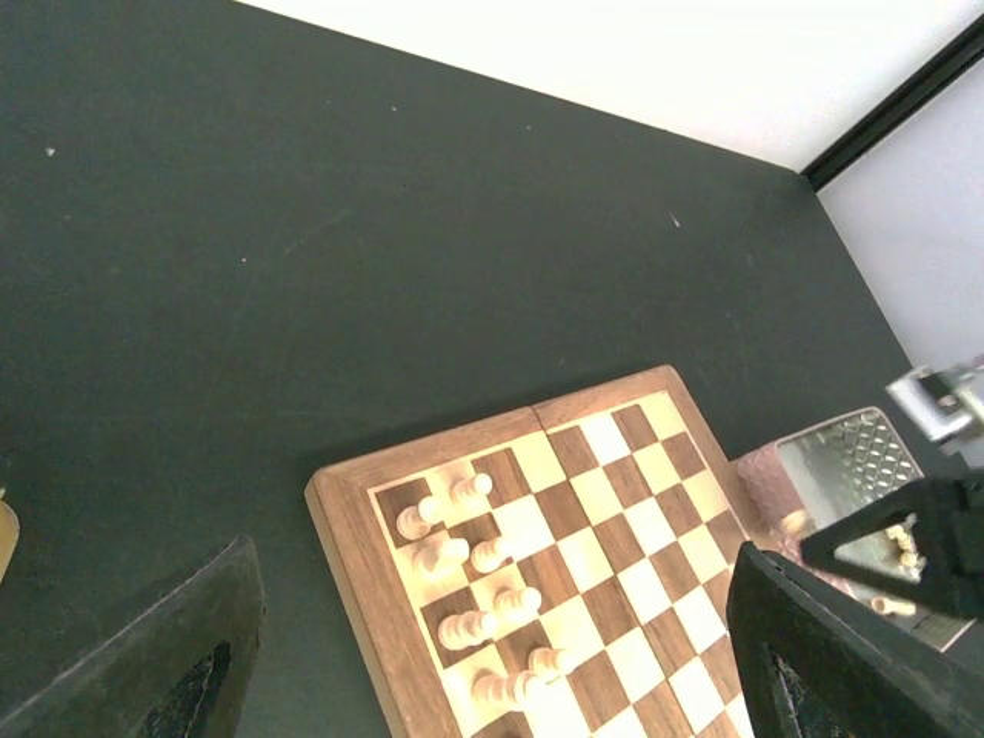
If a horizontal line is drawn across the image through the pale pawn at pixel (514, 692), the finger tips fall above it.
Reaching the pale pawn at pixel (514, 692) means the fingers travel 0.7 centimetres right, 18.1 centimetres down and 11.4 centimetres forward.
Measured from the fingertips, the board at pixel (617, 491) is 29.8 centimetres away.
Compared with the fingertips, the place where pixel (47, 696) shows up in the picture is lower.
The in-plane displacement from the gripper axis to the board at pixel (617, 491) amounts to 7.4 centimetres right and 16.0 centimetres down.
